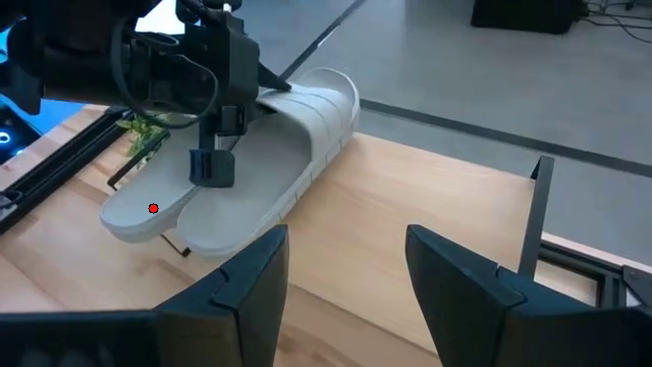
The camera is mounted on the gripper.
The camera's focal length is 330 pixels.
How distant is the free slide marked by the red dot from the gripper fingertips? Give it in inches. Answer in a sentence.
Distance from the claw tips to the free slide marked by the red dot is estimated at 11.2 inches.
